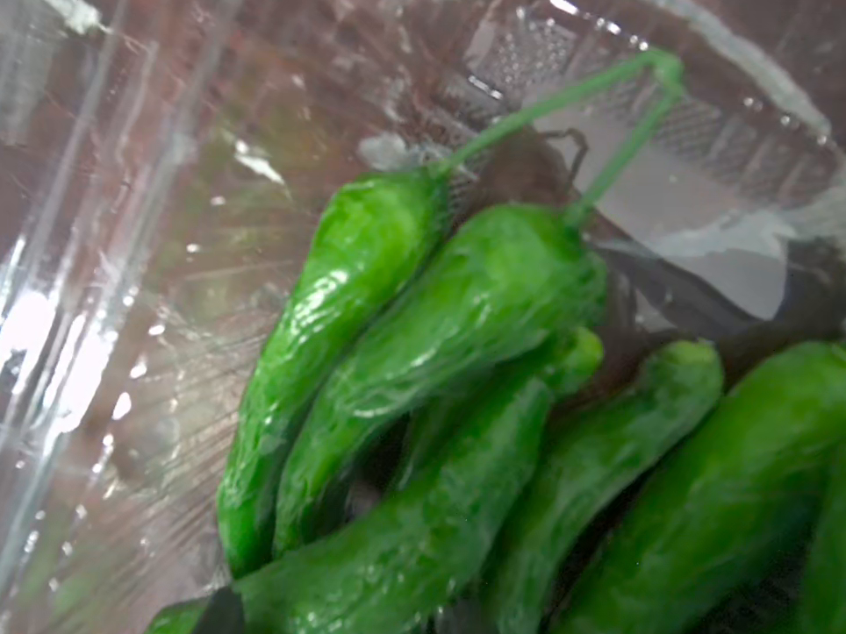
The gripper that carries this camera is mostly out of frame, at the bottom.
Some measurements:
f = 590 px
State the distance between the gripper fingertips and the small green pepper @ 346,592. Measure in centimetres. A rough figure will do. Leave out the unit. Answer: 1
